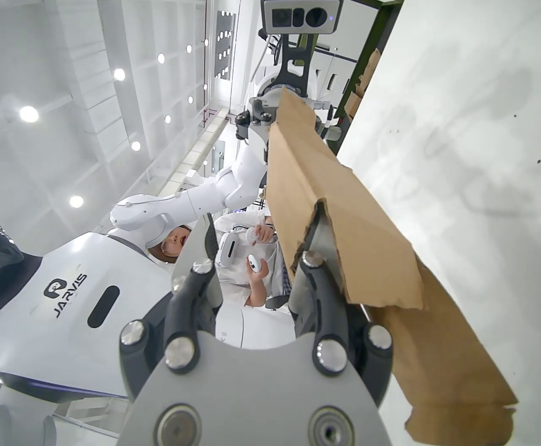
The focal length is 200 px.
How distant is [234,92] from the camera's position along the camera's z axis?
20.199 feet

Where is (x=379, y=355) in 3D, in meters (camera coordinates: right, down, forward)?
(0.037, 0.045, 0.062)

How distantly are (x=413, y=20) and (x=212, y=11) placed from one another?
23.661ft

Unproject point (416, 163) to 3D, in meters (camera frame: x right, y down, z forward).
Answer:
(0.223, -0.078, 0.284)

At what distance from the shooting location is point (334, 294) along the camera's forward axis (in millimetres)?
75

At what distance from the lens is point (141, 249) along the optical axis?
1.599ft

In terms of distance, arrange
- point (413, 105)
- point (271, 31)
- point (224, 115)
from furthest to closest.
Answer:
point (224, 115), point (413, 105), point (271, 31)

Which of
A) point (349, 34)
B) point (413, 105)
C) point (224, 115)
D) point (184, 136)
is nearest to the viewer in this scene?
point (413, 105)

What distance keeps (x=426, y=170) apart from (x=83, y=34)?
4.920 m

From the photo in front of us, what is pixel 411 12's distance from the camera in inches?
12.51

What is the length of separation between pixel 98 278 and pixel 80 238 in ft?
0.451

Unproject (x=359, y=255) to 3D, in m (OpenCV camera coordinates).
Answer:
(0.039, 0.016, 0.083)

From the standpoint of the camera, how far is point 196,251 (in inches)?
3.78

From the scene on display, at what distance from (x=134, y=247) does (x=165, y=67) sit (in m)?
5.703

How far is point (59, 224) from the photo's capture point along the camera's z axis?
10.821 ft

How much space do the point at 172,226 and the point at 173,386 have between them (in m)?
0.550

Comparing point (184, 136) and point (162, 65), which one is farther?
point (184, 136)

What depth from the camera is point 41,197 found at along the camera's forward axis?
2952 mm

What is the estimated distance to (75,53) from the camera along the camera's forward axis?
2830 millimetres

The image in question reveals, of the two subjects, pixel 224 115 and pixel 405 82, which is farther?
pixel 224 115

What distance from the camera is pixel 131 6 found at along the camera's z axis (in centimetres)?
322.3

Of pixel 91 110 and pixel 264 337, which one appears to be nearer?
pixel 264 337

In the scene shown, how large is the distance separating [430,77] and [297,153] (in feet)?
1.040
